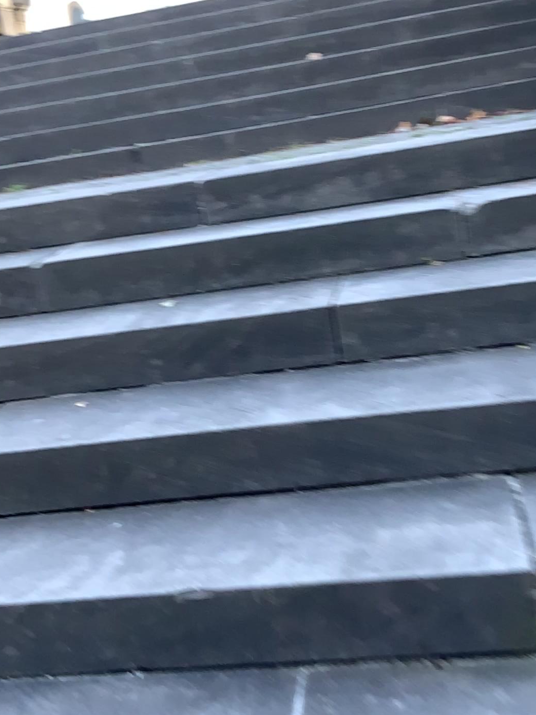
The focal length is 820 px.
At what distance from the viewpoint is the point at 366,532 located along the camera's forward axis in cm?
146

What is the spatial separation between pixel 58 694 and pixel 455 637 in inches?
26.1

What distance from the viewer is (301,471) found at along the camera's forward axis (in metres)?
1.63

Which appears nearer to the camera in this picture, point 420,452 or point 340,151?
point 420,452

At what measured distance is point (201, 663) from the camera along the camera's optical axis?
1.41 metres

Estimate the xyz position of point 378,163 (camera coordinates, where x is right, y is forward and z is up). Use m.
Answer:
(0.33, 2.43, 0.58)

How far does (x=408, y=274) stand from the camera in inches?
79.9

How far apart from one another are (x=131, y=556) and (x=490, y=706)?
665 millimetres

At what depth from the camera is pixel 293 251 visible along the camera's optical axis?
7.17 ft

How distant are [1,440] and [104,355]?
1.03 feet

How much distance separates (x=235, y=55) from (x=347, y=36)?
2.26ft

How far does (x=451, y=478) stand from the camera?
62.3 inches

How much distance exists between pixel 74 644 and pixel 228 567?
0.29 meters

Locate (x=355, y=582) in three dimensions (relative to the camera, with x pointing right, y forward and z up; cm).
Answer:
(14, 131, -35)

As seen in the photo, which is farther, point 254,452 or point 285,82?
point 285,82

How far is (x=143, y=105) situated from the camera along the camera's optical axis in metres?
4.62

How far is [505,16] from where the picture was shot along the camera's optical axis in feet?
14.2

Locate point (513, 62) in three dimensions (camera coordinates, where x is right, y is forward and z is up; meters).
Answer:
(1.23, 3.98, 1.47)

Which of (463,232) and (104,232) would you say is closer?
(463,232)

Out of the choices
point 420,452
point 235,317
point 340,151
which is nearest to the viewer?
point 420,452

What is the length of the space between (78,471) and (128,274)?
2.38 ft

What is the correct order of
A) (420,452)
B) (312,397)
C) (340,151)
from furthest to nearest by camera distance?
1. (340,151)
2. (312,397)
3. (420,452)

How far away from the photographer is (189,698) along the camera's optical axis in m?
1.37
